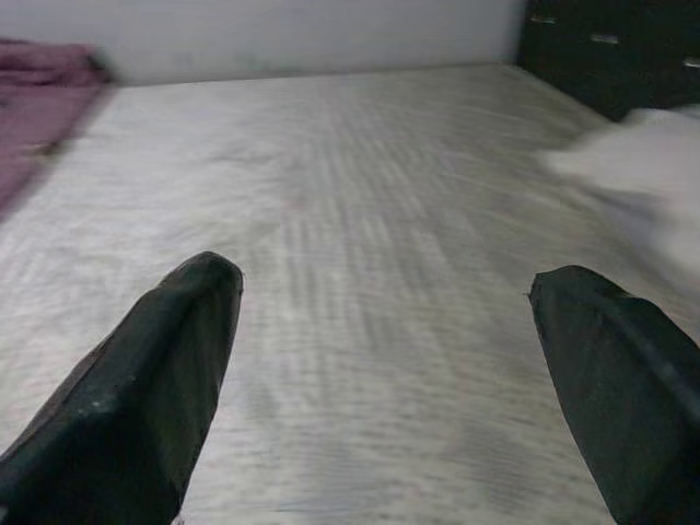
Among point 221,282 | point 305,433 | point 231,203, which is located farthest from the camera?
point 231,203

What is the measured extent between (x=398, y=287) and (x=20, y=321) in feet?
1.68

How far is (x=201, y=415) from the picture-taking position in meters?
0.08

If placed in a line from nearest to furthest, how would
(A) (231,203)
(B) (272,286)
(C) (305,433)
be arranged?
1. (C) (305,433)
2. (B) (272,286)
3. (A) (231,203)

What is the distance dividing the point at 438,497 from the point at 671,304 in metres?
0.44

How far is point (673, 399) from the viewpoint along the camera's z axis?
2.44 inches

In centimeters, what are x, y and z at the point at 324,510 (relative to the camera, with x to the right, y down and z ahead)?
(-2.3, 22.7, 40.1)

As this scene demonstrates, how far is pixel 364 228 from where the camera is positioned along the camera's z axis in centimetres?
74.3

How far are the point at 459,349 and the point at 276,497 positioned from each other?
0.867 ft

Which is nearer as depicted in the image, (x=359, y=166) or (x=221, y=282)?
(x=221, y=282)

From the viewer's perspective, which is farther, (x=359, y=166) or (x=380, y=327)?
(x=359, y=166)

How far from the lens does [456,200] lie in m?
0.81

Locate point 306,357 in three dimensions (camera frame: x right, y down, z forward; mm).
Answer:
(-51, 119, 534)

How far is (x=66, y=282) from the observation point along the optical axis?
65.0cm

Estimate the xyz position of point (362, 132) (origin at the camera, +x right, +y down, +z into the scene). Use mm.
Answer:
(31, -296, 1050)

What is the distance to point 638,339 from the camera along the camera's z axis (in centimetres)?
7.0

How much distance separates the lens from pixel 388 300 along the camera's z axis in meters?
0.61

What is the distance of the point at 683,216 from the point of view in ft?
1.96

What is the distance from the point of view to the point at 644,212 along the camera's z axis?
0.65 metres

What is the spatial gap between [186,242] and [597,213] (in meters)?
0.70

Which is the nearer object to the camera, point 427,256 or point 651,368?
point 651,368

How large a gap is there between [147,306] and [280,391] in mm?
450

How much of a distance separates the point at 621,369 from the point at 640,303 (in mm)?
13
